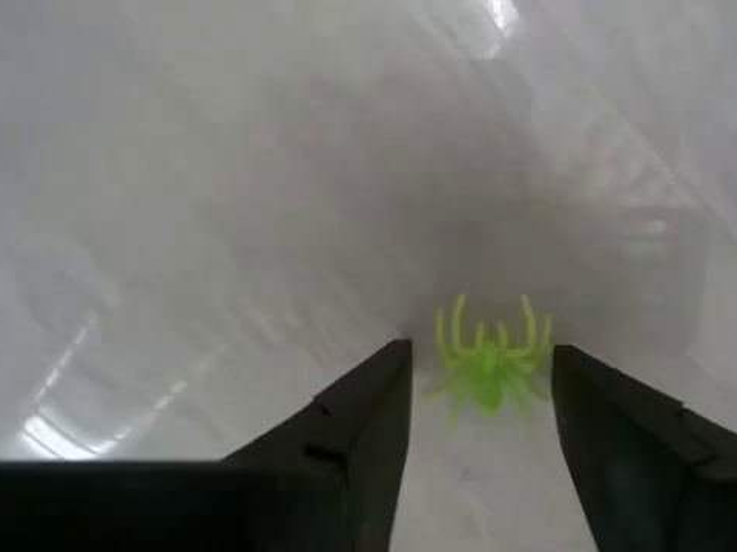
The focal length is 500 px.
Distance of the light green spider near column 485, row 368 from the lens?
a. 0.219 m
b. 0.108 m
b
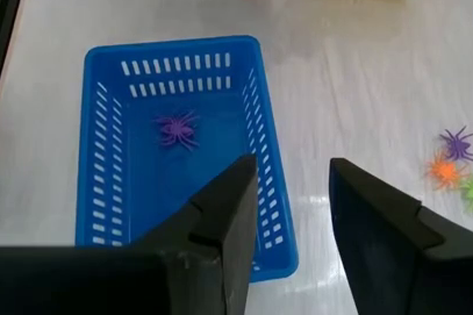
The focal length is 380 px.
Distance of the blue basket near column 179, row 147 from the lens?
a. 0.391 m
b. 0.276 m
b
